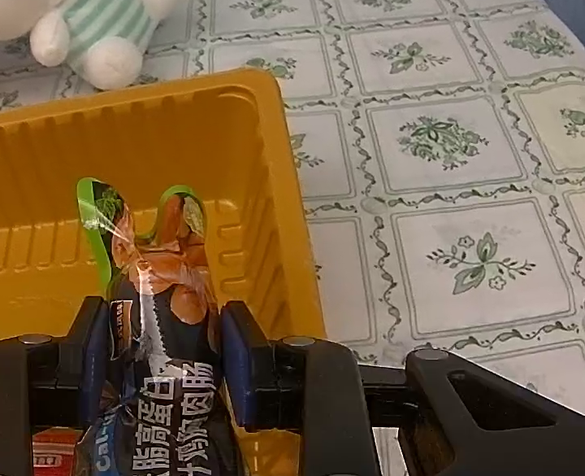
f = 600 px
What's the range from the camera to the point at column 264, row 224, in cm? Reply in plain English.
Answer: From the lens, the point at column 264, row 224 is about 26.9 centimeters away.
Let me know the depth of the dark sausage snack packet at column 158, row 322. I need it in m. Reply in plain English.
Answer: The range from the camera to the dark sausage snack packet at column 158, row 322 is 0.130 meters.
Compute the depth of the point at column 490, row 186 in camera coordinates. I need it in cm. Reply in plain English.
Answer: The camera sees the point at column 490, row 186 at a depth of 32.8 centimeters.
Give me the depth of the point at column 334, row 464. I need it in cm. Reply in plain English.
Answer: The distance between the lens and the point at column 334, row 464 is 6.8 centimeters.
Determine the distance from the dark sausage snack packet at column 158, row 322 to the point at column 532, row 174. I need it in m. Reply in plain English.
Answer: Taking depth into account, the dark sausage snack packet at column 158, row 322 and the point at column 532, row 174 are 0.266 meters apart.
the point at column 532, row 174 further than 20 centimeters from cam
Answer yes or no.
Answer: Yes
